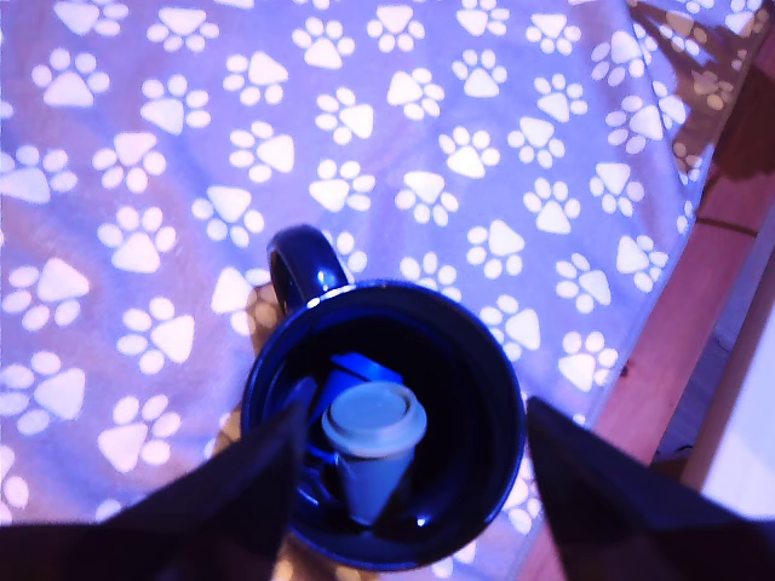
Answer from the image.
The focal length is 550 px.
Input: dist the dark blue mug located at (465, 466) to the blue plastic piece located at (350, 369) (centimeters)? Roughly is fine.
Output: 6 centimetres
